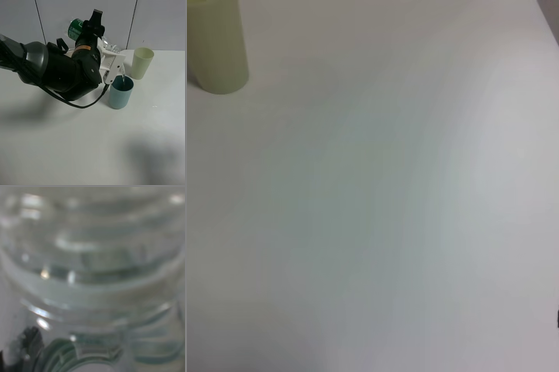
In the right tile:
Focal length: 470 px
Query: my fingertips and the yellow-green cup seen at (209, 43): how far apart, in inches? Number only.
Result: 14.4
